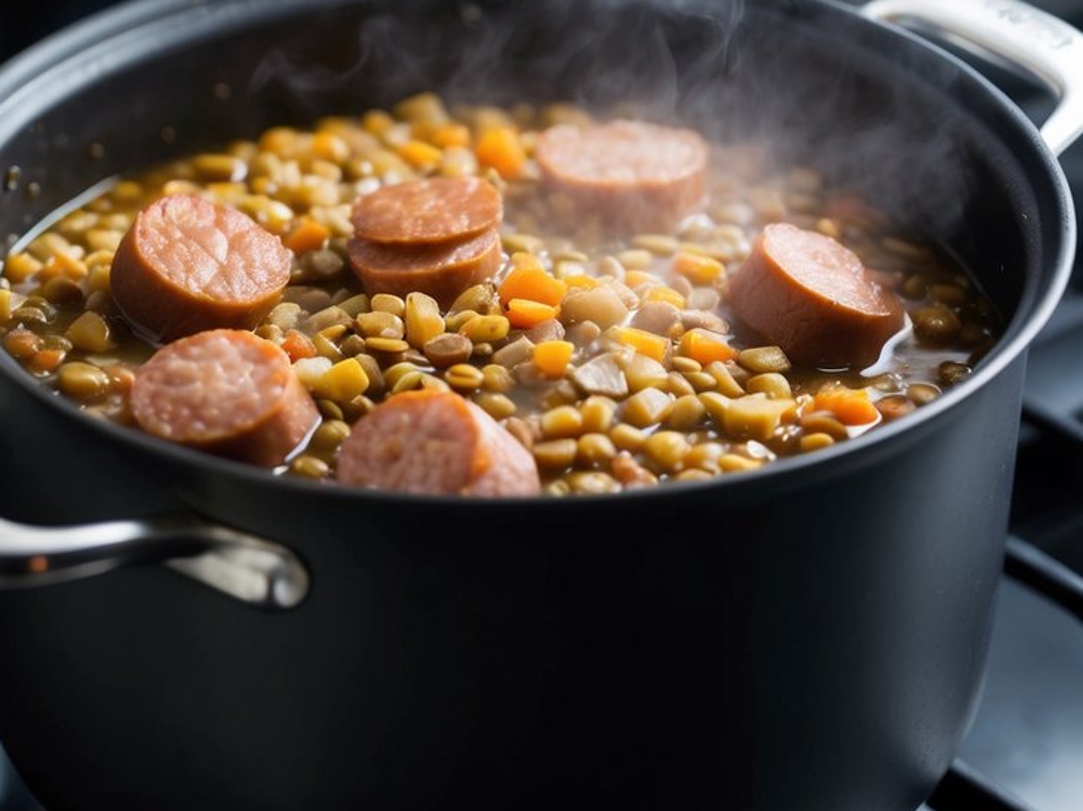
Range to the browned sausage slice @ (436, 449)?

approximately 636 mm

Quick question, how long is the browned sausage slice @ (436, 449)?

approximately 38 mm

